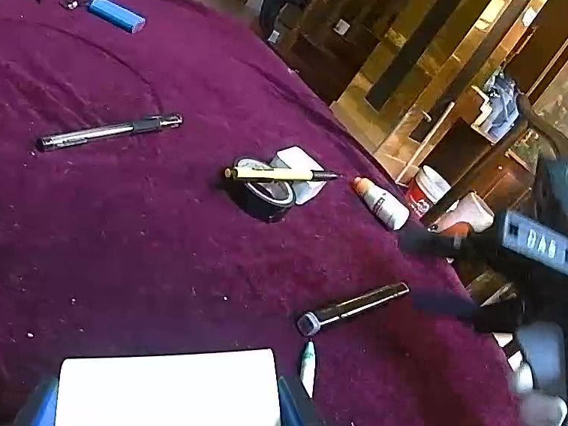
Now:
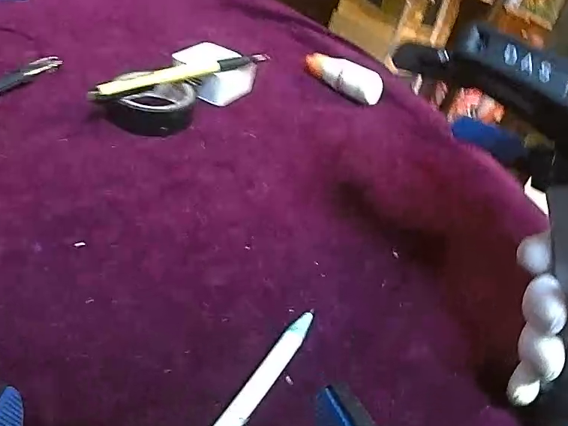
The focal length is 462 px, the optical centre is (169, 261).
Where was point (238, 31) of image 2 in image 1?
[303, 132]
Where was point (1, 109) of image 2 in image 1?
[138, 149]
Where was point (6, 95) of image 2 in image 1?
[141, 137]
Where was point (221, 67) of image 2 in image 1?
[313, 177]
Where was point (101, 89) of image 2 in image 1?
[237, 170]
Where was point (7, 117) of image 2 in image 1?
[145, 160]
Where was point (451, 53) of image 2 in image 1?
[492, 238]
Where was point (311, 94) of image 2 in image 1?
[356, 211]
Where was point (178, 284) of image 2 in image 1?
[288, 346]
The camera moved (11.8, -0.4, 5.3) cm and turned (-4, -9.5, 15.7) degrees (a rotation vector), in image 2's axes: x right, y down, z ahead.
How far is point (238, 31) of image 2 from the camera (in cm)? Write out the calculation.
Match in image 1: (303, 132)
Lens distortion: too large to triangulate
Depth ≈ 42.7 cm
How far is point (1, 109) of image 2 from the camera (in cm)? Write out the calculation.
Match in image 1: (138, 149)
Lens distortion: too large to triangulate
Depth ≈ 27.8 cm
